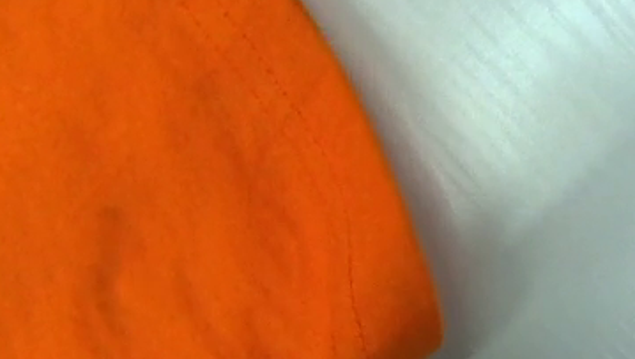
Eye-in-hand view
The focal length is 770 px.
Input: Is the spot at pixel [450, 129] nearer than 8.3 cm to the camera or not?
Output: nope
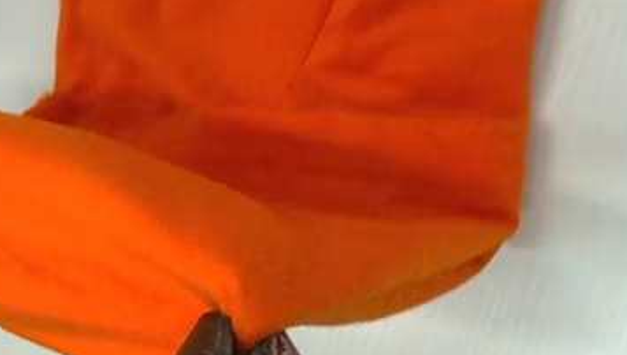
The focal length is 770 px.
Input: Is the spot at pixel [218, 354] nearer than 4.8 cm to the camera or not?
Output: nope
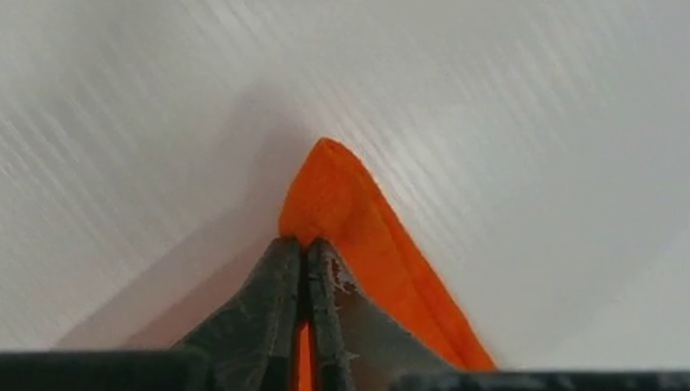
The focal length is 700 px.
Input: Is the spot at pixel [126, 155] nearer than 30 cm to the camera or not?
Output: yep
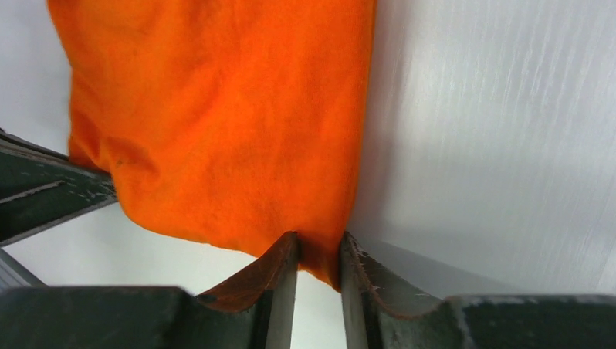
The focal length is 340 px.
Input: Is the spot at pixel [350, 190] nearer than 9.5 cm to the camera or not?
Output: nope
